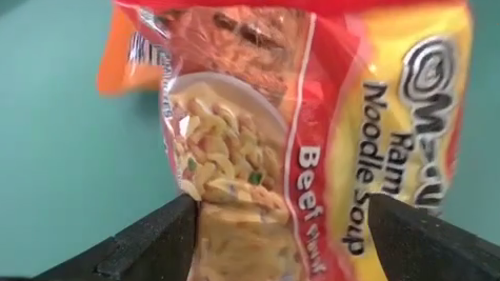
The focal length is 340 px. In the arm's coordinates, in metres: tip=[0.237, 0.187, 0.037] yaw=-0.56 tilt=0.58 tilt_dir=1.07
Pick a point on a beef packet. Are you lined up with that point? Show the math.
Beef packet: pixel (303, 145)
Going straight down, the gripper lands at: (284, 209)
Offset right in the image ≈ 0.007 m
Offset up in the image ≈ 0.021 m
Image right, in the arm's axes = (cos(yaw), sin(yaw)) = (cos(-0.56), sin(-0.56)) = (0.847, -0.531)
Image up, in the arm's axes = (-sin(yaw), cos(yaw)) = (0.531, 0.847)
Move = offset right × image right + offset up × image up = 0.007 × (0.847, -0.531) + 0.021 × (0.531, 0.847) = (0.017, 0.014) m
Target = tip + move = (0.237, 0.187) + (0.017, 0.014) = (0.254, 0.201) m
Distance to move = √(0.017² + 0.014²) = 0.022 m
Lined up (within 0.02 m)? 0.022 ≥ 0.02, so no
